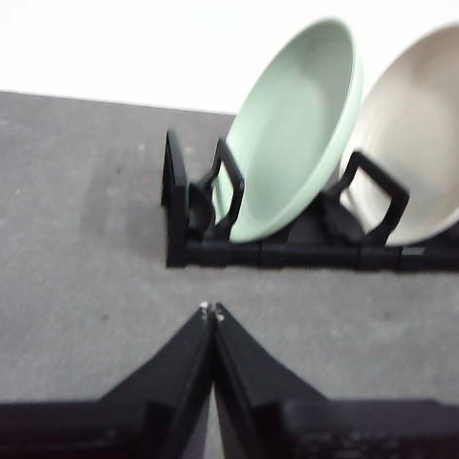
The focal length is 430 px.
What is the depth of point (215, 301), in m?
0.333
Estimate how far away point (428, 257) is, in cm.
40.9
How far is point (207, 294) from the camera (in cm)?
33.9
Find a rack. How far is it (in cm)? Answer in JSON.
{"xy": [282, 252], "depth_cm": 37.7}
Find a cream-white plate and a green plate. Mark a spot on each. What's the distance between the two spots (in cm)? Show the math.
Cream-white plate: pixel (440, 134), depth ≈ 40.5 cm
Green plate: pixel (296, 130), depth ≈ 38.6 cm
Gap across the image ≈ 13.6 cm
Depth gap = 40.5 - 38.6 = 1.9 cm
Total distance = √(gap across the image² + depth gap²) = √(13.6² + 1.9²) = 13.7 cm
